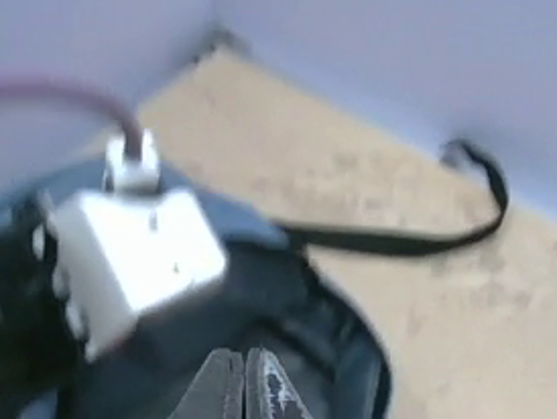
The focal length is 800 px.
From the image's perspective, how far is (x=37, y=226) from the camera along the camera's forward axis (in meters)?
0.345

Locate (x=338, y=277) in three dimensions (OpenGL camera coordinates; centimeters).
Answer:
(5.5, -6.4, -74.2)

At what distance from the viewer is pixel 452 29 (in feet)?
2.589

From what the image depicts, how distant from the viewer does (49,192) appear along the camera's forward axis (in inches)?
29.45

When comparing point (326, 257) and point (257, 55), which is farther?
point (257, 55)

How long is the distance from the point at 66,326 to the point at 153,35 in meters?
0.616

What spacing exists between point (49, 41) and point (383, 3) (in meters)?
0.330

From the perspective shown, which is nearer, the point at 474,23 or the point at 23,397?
the point at 23,397

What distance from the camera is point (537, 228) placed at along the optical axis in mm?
796

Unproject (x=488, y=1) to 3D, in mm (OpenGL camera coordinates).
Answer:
(191, 189, -750)

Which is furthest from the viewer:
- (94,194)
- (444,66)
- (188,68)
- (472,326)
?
(188,68)

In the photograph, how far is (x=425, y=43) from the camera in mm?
817

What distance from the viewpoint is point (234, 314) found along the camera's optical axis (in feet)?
2.098

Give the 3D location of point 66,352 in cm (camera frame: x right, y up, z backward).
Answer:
(-9.3, -6.2, -34.2)

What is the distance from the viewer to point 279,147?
0.856 metres

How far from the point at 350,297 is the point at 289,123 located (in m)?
0.240

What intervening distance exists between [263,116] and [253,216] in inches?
7.01

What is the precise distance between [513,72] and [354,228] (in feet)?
0.689

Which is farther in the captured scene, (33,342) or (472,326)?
(472,326)

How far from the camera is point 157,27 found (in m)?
0.900

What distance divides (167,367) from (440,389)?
0.236 m

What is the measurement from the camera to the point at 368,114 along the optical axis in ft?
2.932

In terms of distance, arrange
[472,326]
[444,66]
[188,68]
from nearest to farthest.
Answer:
[472,326] < [444,66] < [188,68]
